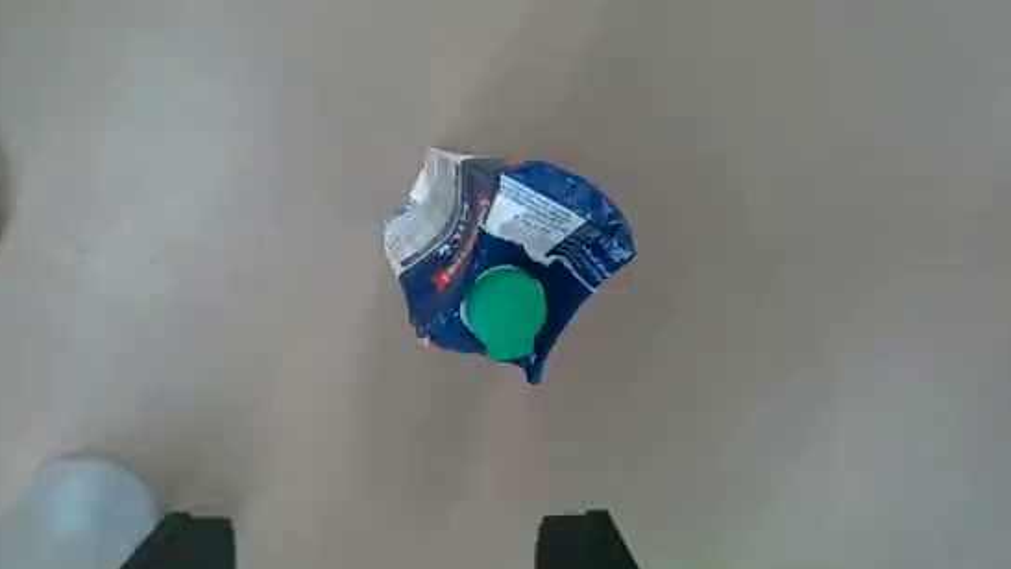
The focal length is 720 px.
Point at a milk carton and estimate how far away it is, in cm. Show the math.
Location: (505, 272)
Endpoints: (445, 347), (554, 165)
Span in the image = √((554 - 445)² + (347 - 165)²) = 212 px
Real span ≈ 8.6 cm
Distance from the camera = focal length × real span / span in the image = 720 × 8.6 / 212 = 29.2 cm
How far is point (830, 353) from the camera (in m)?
0.518
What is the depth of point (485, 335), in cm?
28.9
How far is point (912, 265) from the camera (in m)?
0.510
